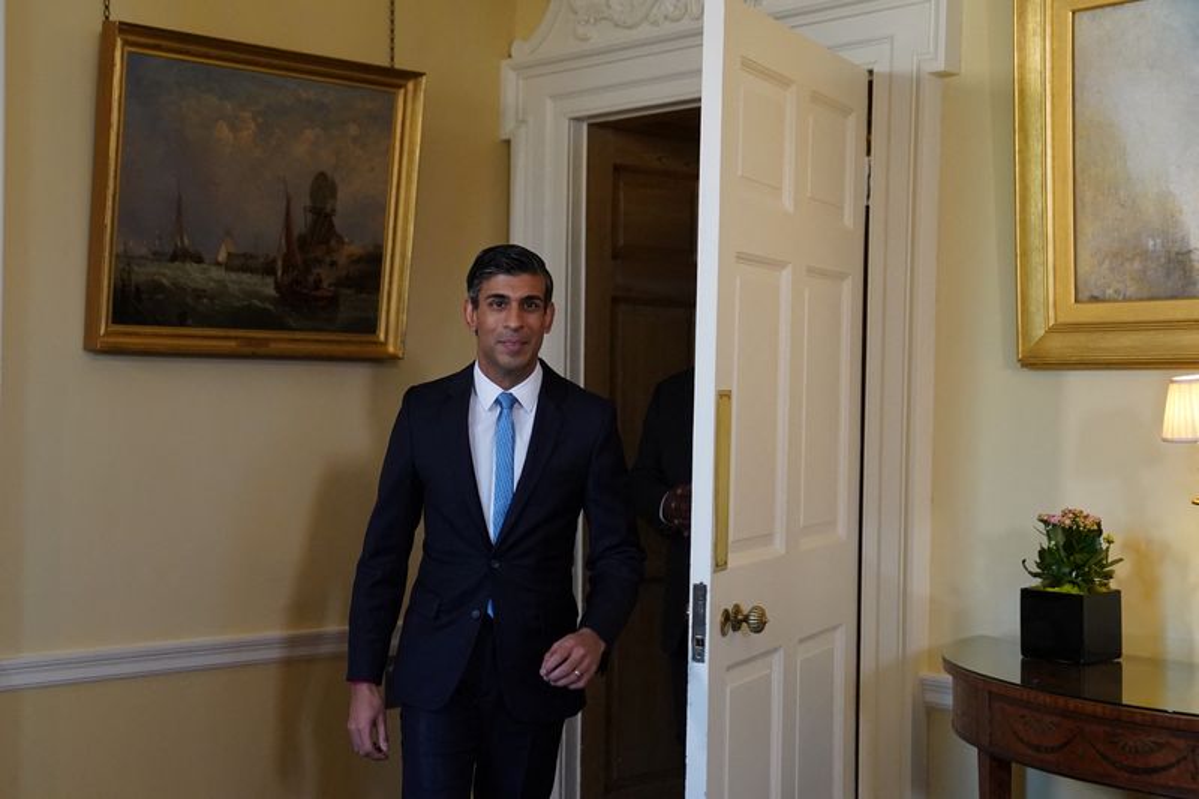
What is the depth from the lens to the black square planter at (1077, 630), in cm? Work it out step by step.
Opposite edges: (1019, 625), (1122, 626)
Real span across the view: about 23.8 cm
Span in the image = sqrt((1122 - 1019)^2 + (626 - 625)^2) = 103 px
Focal length: about 1510 px
Distance from the camera = focal length * real span / span in the image = 1510 * 23.8 / 103 = 348.9 cm
